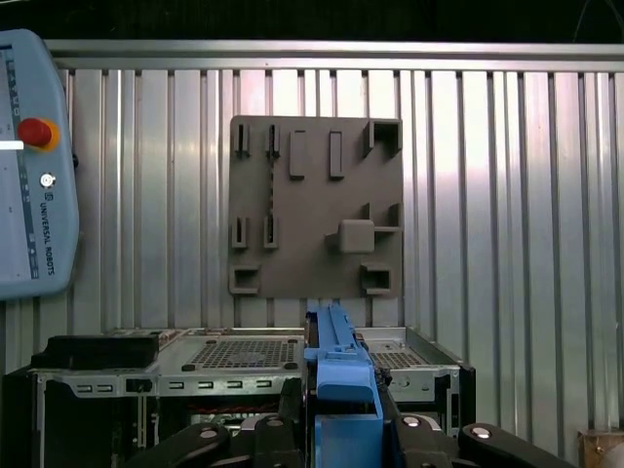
Estimate how far from the lens the slatted table seen at [507, 195] is. Measure in centimetres. Tell me briefly. Roughly 47.8cm from the viewpoint.
I'd like the distance from the camera to pixel [37, 175]. Measure in centimetres. Answer in a sentence. I'd say 41.8cm.
Would you say pixel [161, 382] or pixel [419, 71] is farther from the camera? Tell me briefly. Pixel [419, 71], by depth.
how far is the slatted table seen at [507, 195] from the pendant seen at [30, 166] in real life
Measure in centimetres. Answer in a sentence. The distance is about 55.6cm.
What is the depth value of the pendant seen at [30, 166] (centimetres)? Answer in a sentence. It's roughly 41.8cm from the lens.
I'm trying to tell which is farther from the camera, pixel [587, 38] or pixel [37, 252]. Answer in a sentence. Pixel [587, 38] is the farther one.
how far apart pixel [161, 382] and pixel [419, 71]
Measure in centimetres. Tell me briefly. Around 44.5cm, point to point.
Tell me the distance from the viewpoint to pixel [240, 88]. Measure in centimetres. Answer in a sentence. Pixel [240, 88] sits about 46.9cm away.
